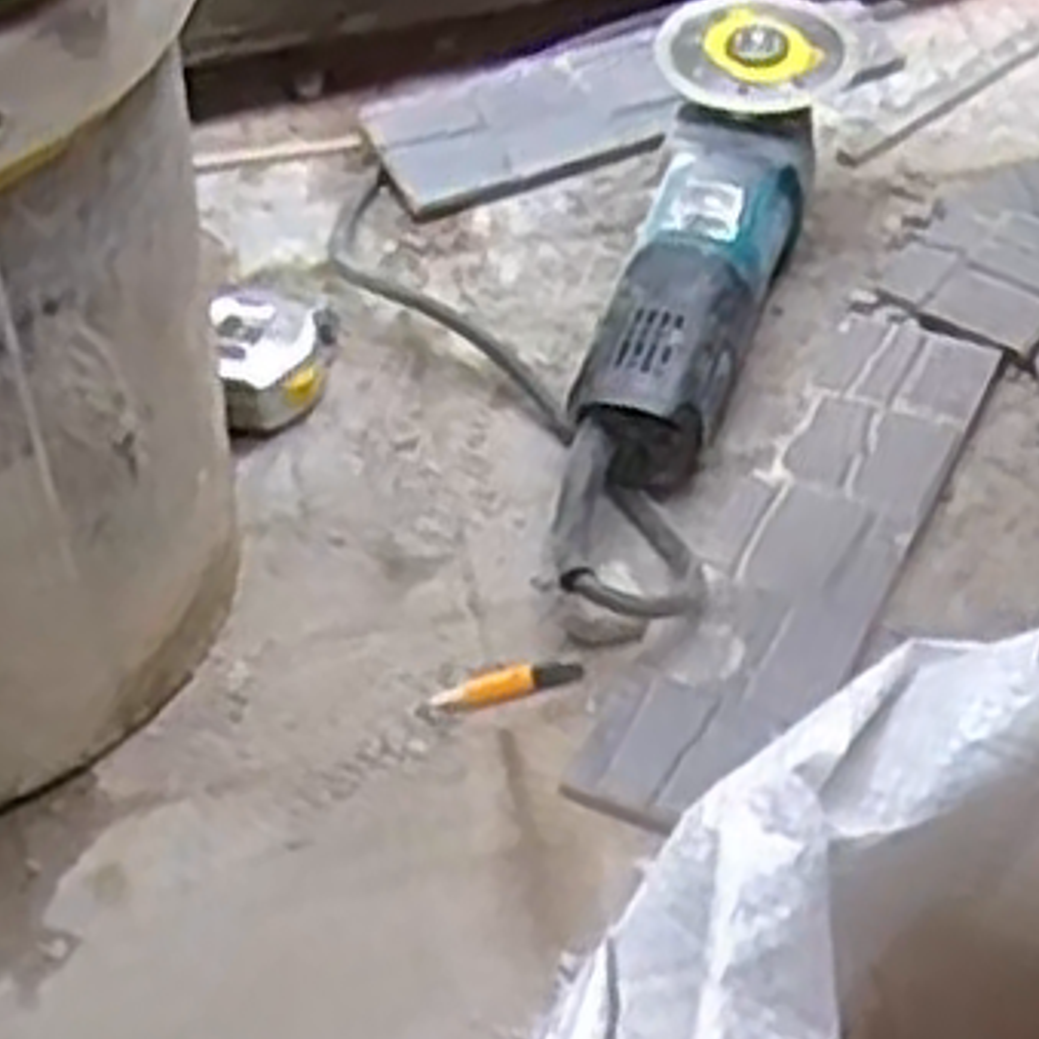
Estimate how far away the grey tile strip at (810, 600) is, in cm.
80.2
